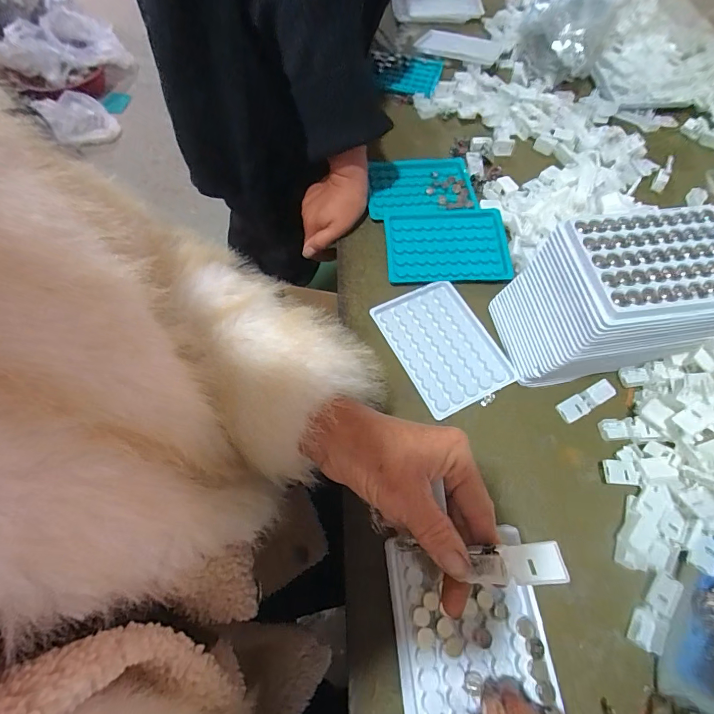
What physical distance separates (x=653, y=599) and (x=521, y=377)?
0.190 metres

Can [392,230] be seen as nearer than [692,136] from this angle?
Yes

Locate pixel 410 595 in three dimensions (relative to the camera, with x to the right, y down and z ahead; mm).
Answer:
(37, 164, 267)

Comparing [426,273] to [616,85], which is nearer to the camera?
[426,273]

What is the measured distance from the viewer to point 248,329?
0.251 m

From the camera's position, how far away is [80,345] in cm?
15.1

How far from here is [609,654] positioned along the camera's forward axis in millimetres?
282

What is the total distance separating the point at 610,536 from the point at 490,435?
0.388 ft

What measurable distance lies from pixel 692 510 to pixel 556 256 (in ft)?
0.750

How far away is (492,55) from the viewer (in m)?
0.624

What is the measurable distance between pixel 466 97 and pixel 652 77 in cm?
29.1

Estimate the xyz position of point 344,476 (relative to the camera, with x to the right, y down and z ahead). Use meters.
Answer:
(-0.007, 0.070, 0.228)

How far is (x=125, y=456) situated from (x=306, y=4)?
15.26 inches

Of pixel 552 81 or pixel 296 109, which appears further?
pixel 552 81

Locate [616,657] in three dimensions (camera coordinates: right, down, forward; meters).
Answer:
(0.188, 0.217, 0.281)

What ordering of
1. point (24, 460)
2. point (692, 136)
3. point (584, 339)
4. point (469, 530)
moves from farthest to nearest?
point (692, 136) → point (584, 339) → point (469, 530) → point (24, 460)

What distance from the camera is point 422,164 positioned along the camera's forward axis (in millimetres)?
493

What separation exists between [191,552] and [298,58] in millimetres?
428

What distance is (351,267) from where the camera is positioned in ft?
1.396

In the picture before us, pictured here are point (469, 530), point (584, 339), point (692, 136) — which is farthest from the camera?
point (692, 136)

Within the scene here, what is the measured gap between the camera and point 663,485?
322 mm

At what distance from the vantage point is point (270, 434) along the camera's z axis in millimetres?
232

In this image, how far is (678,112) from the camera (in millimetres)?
575
